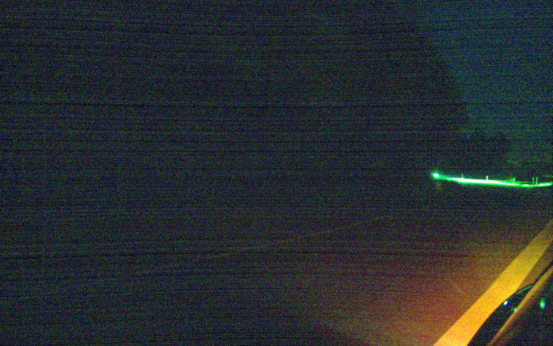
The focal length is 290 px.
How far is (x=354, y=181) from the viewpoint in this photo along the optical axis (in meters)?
16.5

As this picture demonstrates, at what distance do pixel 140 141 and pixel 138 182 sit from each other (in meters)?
1.21

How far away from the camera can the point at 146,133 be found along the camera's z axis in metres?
8.72

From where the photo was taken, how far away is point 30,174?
679 centimetres

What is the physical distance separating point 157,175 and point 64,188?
2.44m

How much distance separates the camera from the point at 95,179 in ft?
27.8

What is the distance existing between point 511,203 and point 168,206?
16.3 meters

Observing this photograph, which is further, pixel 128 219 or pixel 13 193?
pixel 13 193

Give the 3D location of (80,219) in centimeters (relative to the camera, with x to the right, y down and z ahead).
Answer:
(-384, 97, 573)

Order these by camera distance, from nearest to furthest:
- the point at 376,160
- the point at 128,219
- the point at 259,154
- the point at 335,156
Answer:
1. the point at 128,219
2. the point at 259,154
3. the point at 335,156
4. the point at 376,160

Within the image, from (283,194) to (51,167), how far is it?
25.0ft

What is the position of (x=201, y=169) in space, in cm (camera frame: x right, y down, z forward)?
(-237, 1, 946)

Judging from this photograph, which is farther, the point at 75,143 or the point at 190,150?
the point at 190,150

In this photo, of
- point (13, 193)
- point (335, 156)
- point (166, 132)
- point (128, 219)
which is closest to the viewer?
point (128, 219)

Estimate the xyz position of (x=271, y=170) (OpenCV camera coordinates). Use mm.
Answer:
(-57, 42, 12316)

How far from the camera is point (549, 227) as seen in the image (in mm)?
7990

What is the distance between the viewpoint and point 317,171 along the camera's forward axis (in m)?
13.1

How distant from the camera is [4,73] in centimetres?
605

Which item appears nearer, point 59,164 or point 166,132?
point 59,164

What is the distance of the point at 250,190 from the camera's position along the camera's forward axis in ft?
35.0

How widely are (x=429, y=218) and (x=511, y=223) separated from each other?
7.07 feet

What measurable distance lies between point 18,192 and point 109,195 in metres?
1.97

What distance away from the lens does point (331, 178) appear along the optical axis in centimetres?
1241
